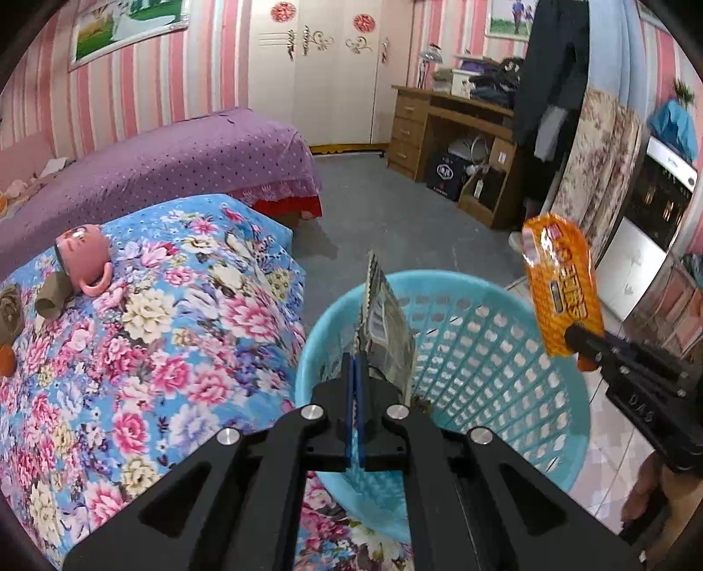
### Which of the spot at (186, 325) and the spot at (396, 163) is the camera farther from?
spot at (396, 163)

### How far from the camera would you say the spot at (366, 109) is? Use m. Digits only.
2.21

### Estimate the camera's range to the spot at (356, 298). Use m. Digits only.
0.24

